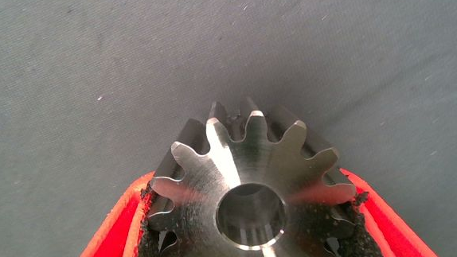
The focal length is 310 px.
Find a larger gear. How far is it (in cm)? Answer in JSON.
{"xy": [250, 207], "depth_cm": 8.2}
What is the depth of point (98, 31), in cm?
12.1
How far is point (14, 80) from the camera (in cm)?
12.3
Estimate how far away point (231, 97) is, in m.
0.128
